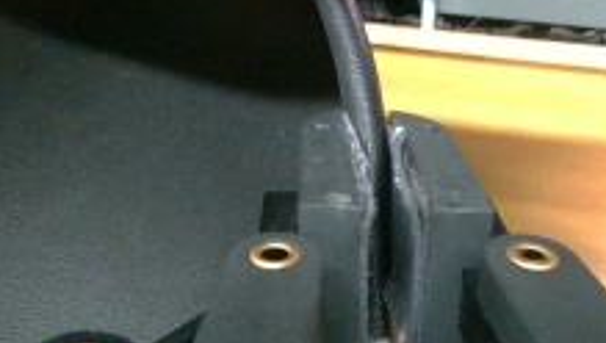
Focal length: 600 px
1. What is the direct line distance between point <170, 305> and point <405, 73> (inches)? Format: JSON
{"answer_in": 7.3}
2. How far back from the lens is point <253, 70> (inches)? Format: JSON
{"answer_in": 6.5}
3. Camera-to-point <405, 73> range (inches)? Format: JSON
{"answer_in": 11.1}
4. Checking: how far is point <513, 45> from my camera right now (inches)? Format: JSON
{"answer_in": 11.6}
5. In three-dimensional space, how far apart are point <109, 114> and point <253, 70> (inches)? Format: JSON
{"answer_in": 1.7}
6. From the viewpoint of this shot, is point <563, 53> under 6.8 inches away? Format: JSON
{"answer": false}
